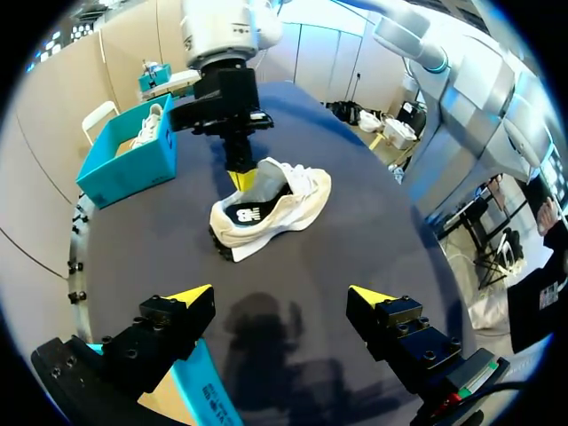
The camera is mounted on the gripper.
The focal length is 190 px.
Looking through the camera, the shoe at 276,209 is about 30.7 cm away.
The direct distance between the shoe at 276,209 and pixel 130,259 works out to 36.4 cm.
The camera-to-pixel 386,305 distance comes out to 7.3 cm.
